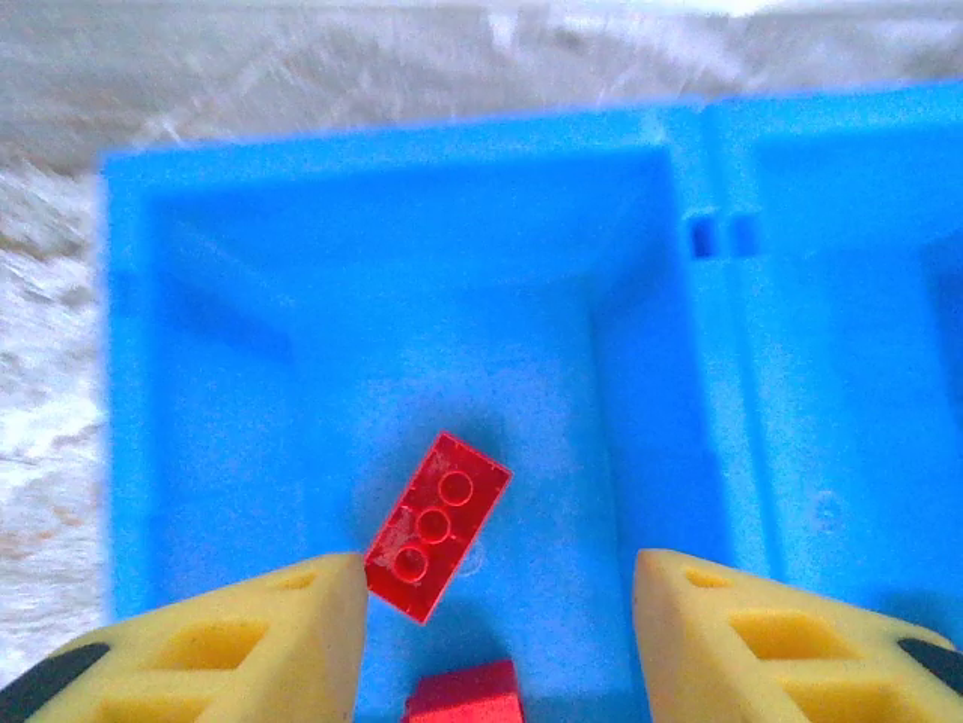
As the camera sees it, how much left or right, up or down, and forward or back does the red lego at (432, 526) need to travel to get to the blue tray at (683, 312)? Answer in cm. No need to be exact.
7 right / 7 up / 7 back
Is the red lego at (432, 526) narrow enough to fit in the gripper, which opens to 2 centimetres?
No.
